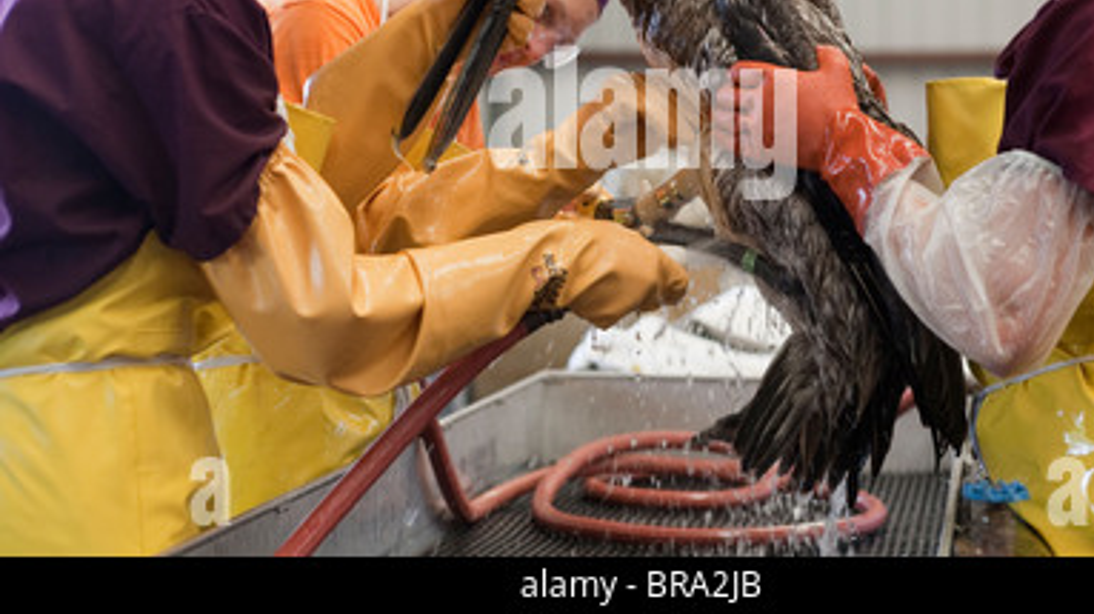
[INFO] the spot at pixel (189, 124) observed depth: 196 centimeters
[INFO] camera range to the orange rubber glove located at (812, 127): 217 centimeters
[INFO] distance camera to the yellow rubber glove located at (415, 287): 211 centimeters
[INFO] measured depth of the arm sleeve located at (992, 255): 200 centimeters
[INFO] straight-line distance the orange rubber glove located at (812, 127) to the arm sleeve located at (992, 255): 27 centimeters
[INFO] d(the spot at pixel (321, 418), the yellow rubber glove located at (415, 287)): 55 centimeters
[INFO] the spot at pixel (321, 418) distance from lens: 258 centimeters
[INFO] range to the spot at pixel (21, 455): 201 centimeters
